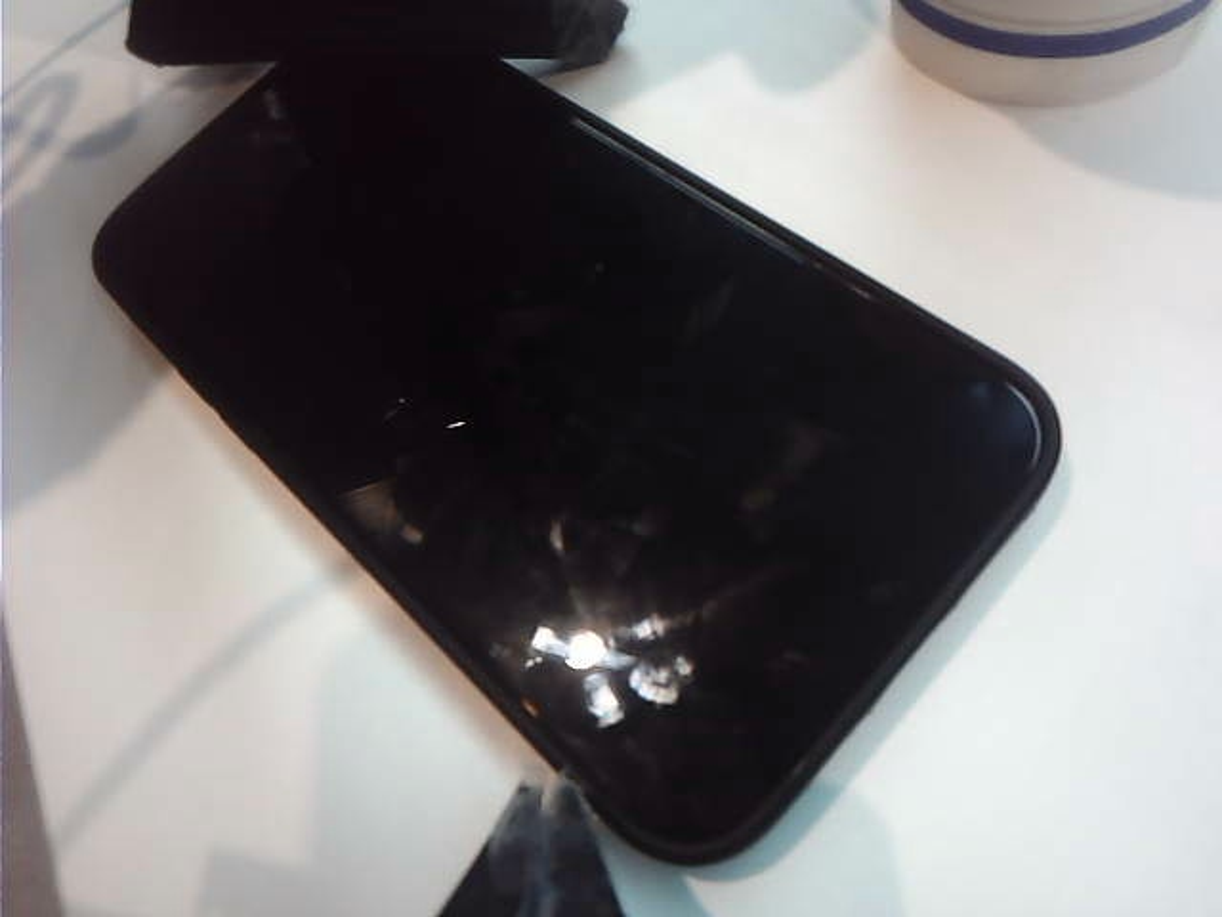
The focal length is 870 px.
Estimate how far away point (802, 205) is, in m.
0.150
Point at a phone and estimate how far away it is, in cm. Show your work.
Position in the image: (575, 440)
Endpoints: (379, 581), (754, 214)
Size in pixels = √((754 − 379)² + (581 − 214)²) = 525 px
True size ≈ 8.2 cm
Depth = focal length × true size ÷ size in pixels = 870 × 8.2 ÷ 525 = 13.6 cm
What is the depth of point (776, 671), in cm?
11.3
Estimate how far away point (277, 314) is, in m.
0.156
